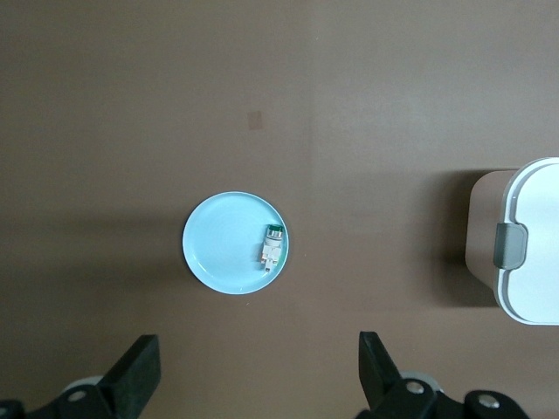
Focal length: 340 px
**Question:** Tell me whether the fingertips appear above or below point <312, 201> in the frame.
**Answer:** The fingertips appear below point <312, 201> in the frame.

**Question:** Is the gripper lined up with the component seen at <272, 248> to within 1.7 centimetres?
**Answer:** no

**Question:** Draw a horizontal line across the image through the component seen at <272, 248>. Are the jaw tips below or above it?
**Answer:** The jaw tips appear below the component seen at <272, 248> in the image.

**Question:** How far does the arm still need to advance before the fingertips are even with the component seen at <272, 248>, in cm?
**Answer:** 40.9 centimetres in the pointing direction.

